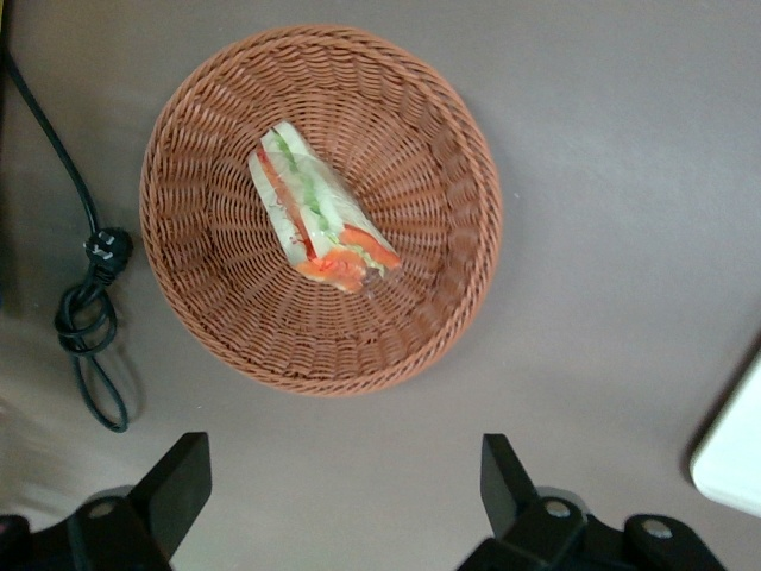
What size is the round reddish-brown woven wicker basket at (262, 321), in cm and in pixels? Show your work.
Actual size ≈ 28.9 cm
Edge pixels: (321, 26), (321, 394)
Size in the image = 394 - 26 = 368 px
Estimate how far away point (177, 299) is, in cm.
39.5
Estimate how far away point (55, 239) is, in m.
0.45
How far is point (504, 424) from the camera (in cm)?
45.3
